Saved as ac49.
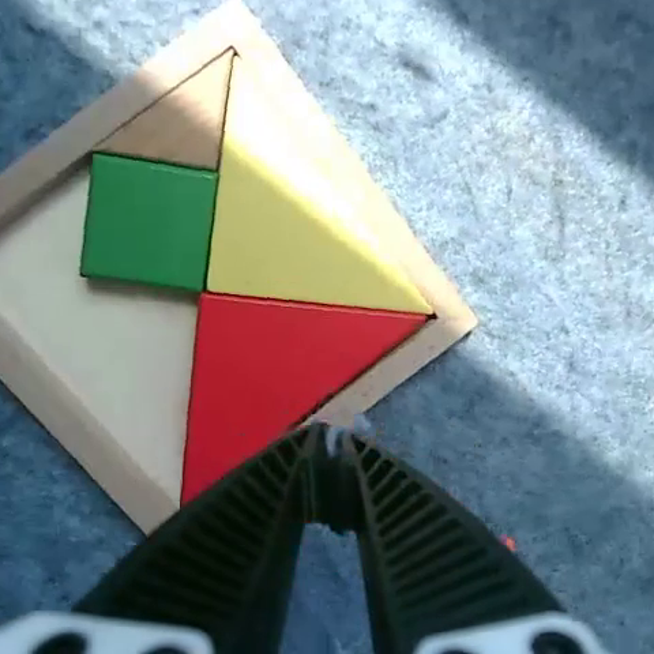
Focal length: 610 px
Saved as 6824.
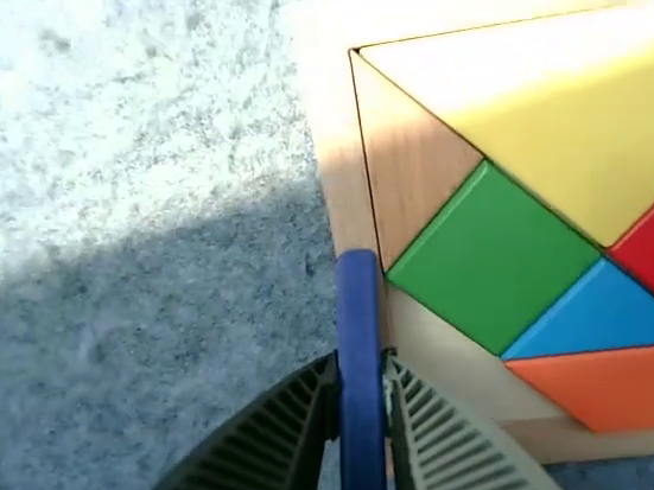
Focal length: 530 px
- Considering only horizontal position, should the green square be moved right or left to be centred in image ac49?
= right
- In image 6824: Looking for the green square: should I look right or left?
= right
